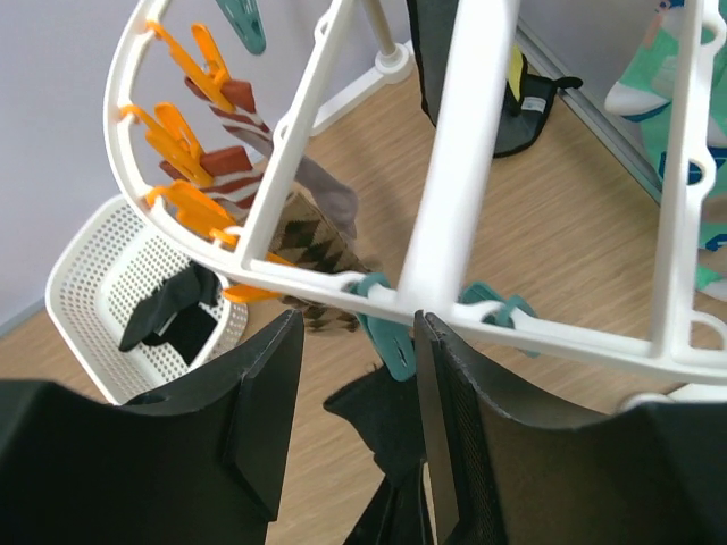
Which of pixel <633, 89> and pixel <501, 513> is at the greater distance from the camera? Tell me briefly. Looks like pixel <633, 89>.
How much distance separates the camera from pixel <449, 475>? No need to be exact. Tell me briefly. 0.10 m from the camera.
Pixel <633, 89> to pixel <501, 513>, how far? No need to be exact. Tell me briefly. Straight line: 0.51 m.
Pixel <163, 273>: how much farther than pixel <222, 435>? No need to be exact. Answer in a sentence. That's about 0.69 m.
